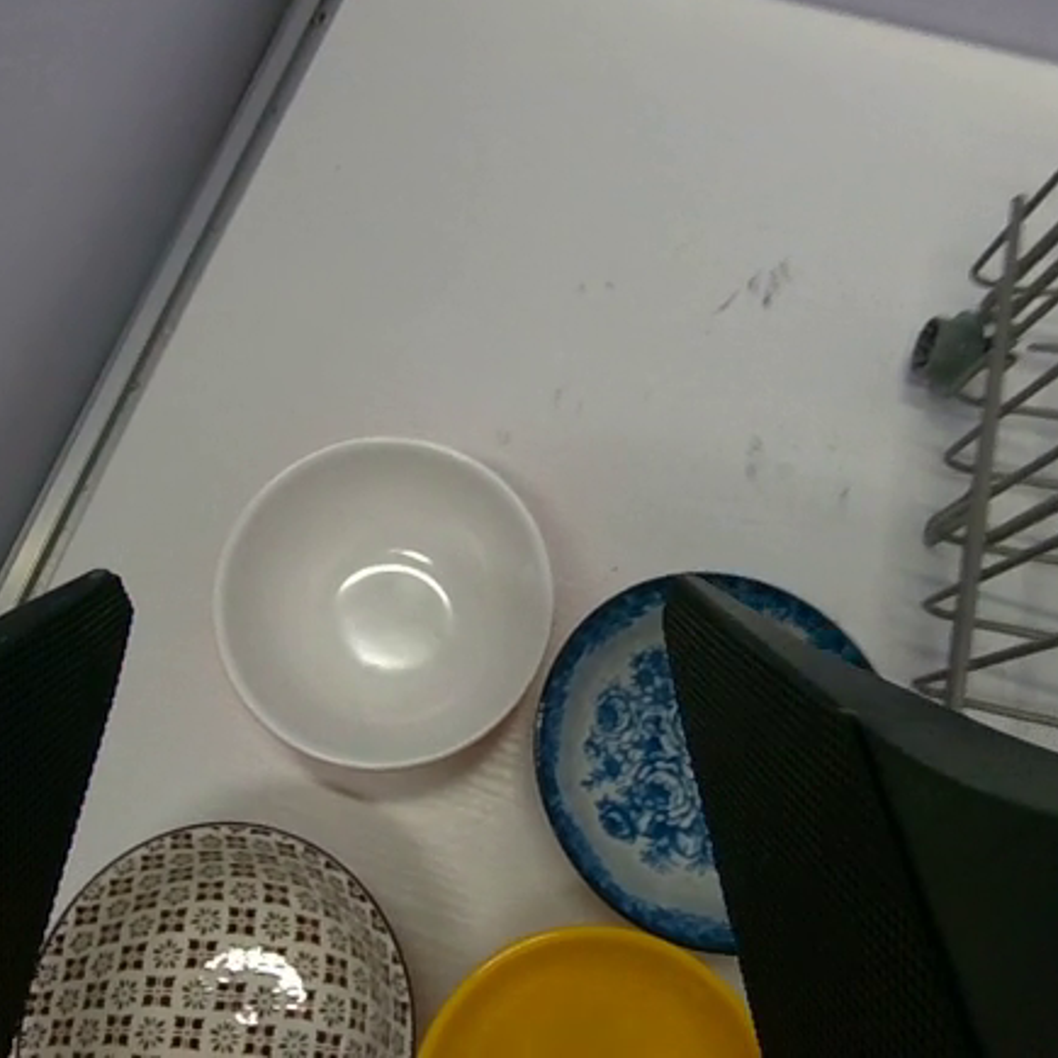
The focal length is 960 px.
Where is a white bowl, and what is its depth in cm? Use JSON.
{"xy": [380, 572], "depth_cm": 38.8}
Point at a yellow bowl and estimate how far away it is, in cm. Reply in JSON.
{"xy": [570, 991], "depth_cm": 29.8}
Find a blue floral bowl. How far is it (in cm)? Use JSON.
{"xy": [614, 772], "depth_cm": 34.7}
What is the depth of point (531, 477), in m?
0.40
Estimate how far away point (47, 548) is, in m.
0.42
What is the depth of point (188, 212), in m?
0.49
